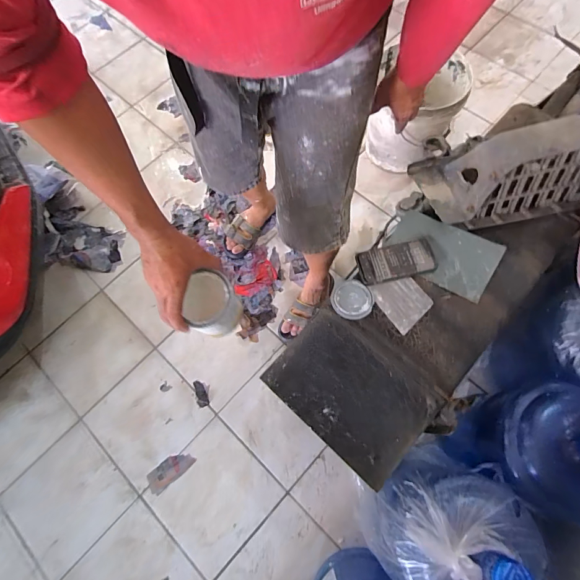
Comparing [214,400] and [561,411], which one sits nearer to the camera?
[561,411]

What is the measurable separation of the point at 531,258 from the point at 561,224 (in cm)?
12.3

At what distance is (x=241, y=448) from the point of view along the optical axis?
1033 millimetres

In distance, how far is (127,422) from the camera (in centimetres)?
106.4

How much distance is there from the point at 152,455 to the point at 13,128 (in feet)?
4.74

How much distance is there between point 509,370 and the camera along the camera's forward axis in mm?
957

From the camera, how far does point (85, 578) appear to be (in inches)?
36.56

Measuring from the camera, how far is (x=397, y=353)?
726 millimetres

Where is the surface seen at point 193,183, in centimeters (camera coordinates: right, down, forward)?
(-37.6, -41.4, 136.6)

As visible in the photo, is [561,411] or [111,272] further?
[111,272]

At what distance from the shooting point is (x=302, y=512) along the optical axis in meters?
0.96

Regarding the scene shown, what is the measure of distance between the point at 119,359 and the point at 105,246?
42.6cm

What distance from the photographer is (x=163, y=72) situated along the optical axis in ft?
5.33

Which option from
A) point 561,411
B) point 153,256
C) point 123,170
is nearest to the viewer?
point 123,170

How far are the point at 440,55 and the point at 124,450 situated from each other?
3.869 ft

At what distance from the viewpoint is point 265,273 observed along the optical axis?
121.2cm

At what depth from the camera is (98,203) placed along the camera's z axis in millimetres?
1321

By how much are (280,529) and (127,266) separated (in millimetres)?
967

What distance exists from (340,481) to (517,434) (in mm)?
486

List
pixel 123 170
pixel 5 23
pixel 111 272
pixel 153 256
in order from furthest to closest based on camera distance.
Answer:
pixel 111 272 > pixel 153 256 > pixel 123 170 > pixel 5 23

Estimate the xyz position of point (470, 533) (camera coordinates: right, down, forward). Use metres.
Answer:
(0.312, 0.420, 0.609)

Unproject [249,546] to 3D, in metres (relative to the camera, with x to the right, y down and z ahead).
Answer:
(-0.109, 0.686, 0.944)

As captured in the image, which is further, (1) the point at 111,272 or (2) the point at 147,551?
(1) the point at 111,272
